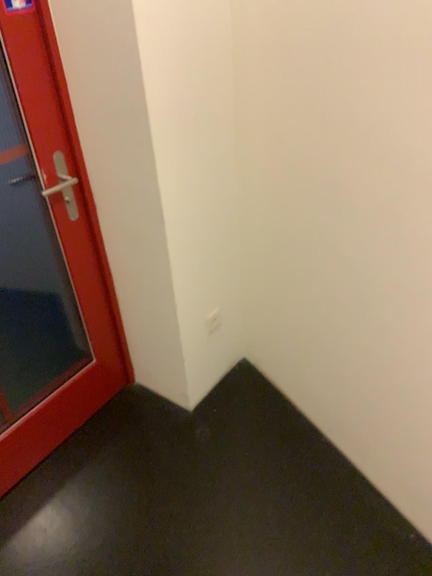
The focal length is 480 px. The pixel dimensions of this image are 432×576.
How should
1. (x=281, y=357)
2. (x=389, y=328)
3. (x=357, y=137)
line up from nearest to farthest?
(x=357, y=137) < (x=389, y=328) < (x=281, y=357)

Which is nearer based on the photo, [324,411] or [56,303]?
[324,411]

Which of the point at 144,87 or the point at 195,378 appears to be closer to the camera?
the point at 144,87

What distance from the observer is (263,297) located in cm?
191

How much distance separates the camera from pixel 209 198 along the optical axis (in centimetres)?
164

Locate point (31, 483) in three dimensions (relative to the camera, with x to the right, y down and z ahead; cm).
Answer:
(-67, 74, 176)

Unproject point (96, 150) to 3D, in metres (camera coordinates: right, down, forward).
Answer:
(-0.36, -0.40, 1.49)

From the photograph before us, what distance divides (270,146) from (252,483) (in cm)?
115

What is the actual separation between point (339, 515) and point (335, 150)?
1166 millimetres

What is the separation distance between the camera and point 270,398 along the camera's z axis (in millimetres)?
2021

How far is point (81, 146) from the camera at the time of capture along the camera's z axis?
1519mm

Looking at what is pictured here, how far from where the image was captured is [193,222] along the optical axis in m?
1.61

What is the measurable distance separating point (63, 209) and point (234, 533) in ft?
3.90

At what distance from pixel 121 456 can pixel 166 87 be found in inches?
51.8

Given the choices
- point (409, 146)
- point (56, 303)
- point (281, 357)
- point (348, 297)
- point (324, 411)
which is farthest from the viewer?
point (56, 303)

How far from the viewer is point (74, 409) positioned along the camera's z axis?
191 centimetres

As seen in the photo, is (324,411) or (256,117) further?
(324,411)

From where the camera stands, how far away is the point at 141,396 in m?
2.06

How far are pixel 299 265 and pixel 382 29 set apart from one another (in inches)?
30.0

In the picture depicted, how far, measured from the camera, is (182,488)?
171 cm

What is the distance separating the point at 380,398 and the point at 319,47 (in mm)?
1000

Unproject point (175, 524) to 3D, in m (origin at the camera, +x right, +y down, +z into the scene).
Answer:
(-0.13, 0.80, 1.60)

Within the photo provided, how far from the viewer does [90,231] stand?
5.56 feet
